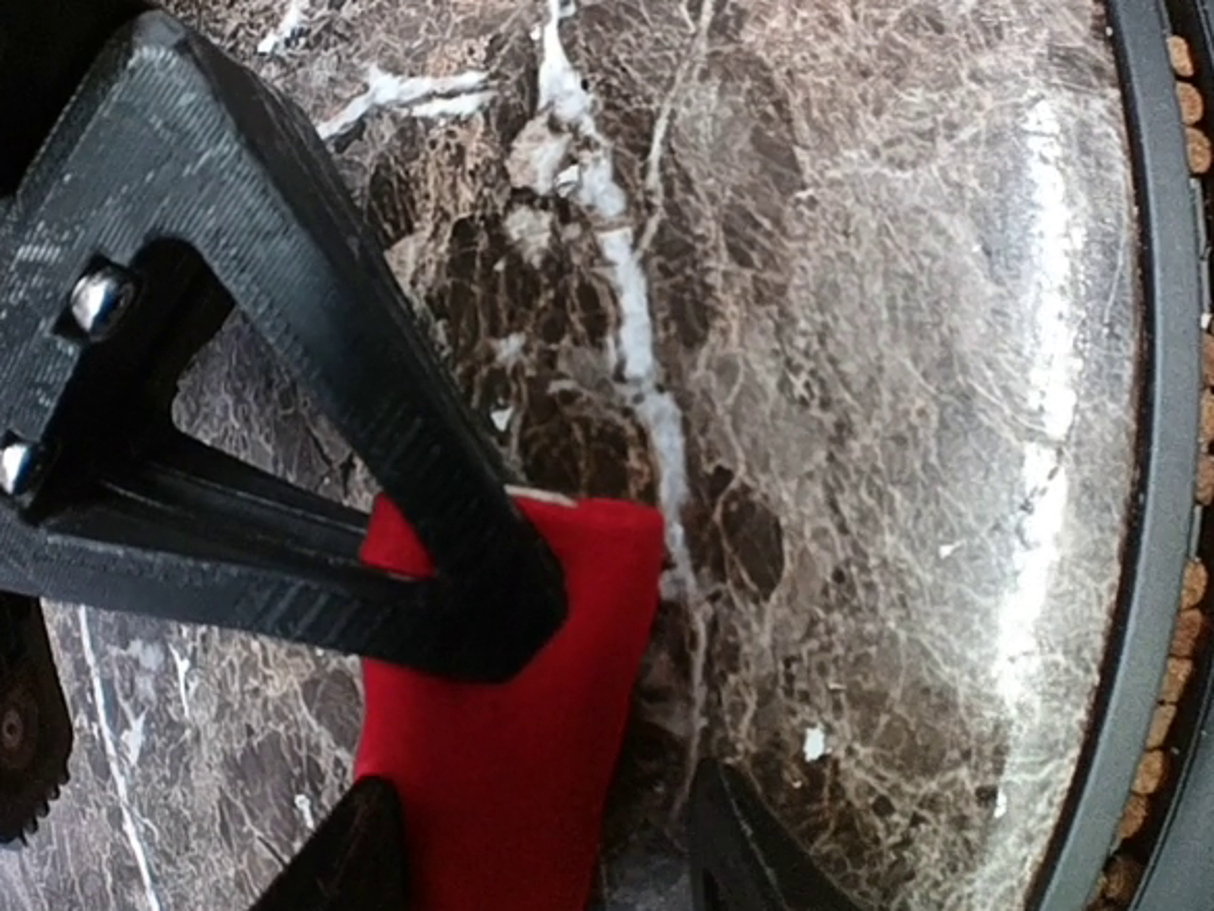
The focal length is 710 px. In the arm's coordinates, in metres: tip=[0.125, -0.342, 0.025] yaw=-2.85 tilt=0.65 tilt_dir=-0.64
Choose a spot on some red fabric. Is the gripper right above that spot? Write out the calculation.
Red fabric: at (501, 770)
Where the gripper would land: (547, 797)
Gap right in the image: about -0.005 m
Gap up in the image: about 0.006 m
Image right, in the arm's axes = (cos(yaw), sin(yaw)) = (cos(-2.85), sin(-2.85)) = (-0.958, -0.287)
Image up, in the arm's axes = (-sin(yaw), cos(yaw)) = (0.287, -0.958)
Move = gap right * image right + gap up * image up = -0.005 * (-0.958, -0.287) + 0.006 * (0.287, -0.958) = (0.007, -0.004) m
New position = tip + move = (0.125, -0.342) + (0.007, -0.004) = (0.132, -0.346) m
Length of the move = sqrt(0.007^2 + (-0.004)^2) = 0.008 m
Lined up (within 0.02 m)? 0.008 < 0.02, so yes
